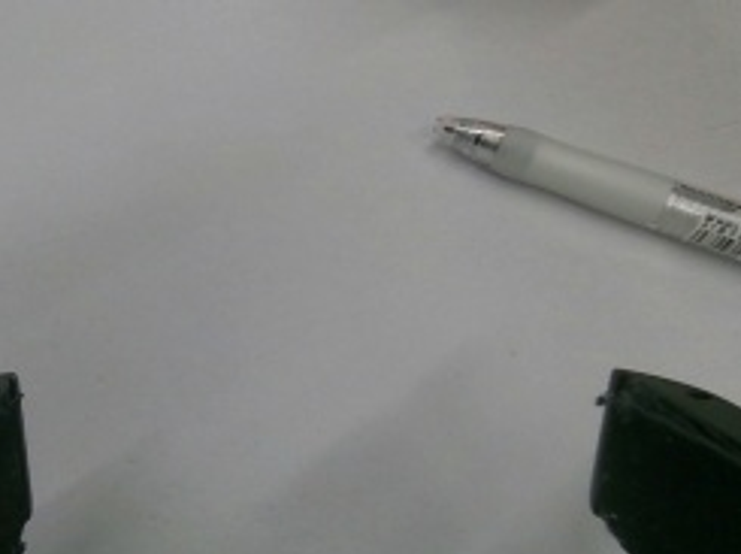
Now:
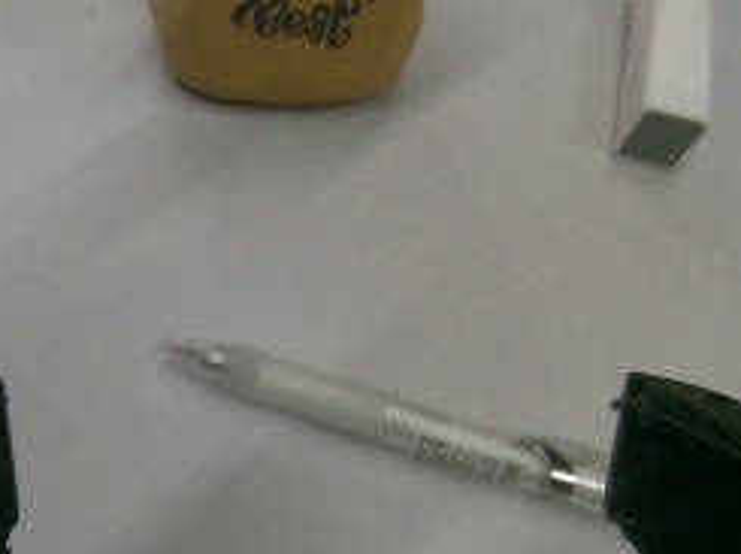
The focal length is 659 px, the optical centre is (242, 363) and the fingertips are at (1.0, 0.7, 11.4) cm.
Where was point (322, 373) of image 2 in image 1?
[602, 157]
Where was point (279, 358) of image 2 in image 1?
[558, 141]
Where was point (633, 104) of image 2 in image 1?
out of view
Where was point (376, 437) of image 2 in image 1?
[653, 223]
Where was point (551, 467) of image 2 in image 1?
out of view
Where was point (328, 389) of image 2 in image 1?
[608, 173]
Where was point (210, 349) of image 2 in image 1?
[485, 129]
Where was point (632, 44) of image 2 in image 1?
out of view
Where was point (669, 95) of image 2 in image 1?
out of view
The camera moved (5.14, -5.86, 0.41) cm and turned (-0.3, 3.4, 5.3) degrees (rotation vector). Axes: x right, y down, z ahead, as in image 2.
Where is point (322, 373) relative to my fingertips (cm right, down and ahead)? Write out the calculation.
Match in image 1: (602, 157)
Lens distortion: small
With the camera's turn undone = (602, 157) rotated by (0.3, -3.4, -5.3) degrees = (534, 129)
Disparity in y = 129 - 373 = -244 px
Pixels from centre = 129 - 363 = -234 px
Depth = (focal length * move down - pixels from centre * move ahead) / disparity = (659 * (-5.86) - (-234) * 0.41) / (-244) = (-3861.74 - (-95.94)) / (-244) = -3765.8 / (-244) = 15.4 cm
Right of the camera = (x - centre x) * depth / focal length = (322 - 242) * 15.4 / 659 = 1.9 cm
Down from the camera = (y - centre y) * depth / focal length = (373 - 363) * 15.4 / 659 = 0.2 cm
From the fingertips = (right, down, depth) - fingertips = (1.9, 0.2, 15.4) - (1.0, 0.7, 11.4) = (0.9, -0.5, 4.0) cm
Would closing now pinch that exact spot? no
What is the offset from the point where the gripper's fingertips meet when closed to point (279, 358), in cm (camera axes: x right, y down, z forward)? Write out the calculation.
Match in image 1: (558, 141)
Lens distortion: small
With the camera's turn undone = (558, 141) rotated by (0.3, -3.4, -5.3) degrees = (491, 117)
Disparity in y = 117 - 358 = -241 px
Pixels from centre = 117 - 363 = -246 px
Depth = (focal length * move down - pixels from centre * move ahead) / disparity = (659 * (-5.86) - (-246) * 0.41) / (-241) = (-3861.74 - (-100.86)) / (-241) = -3760.88 / (-241) = 15.6 cm
Right of the camera = (x - centre x) * depth / focal length = (279 - 242) * 15.6 / 659 = 0.9 cm
Down from the camera = (y - centre y) * depth / focal length = (358 - 363) * 15.6 / 659 = -0.1 cm
From the fingertips = (right, down, depth) - fingertips = (0.9, -0.1, 15.6) - (1.0, 0.7, 11.4) = (-0.1, -0.8, 4.2) cm
Would closing now pinch that exact spot? no
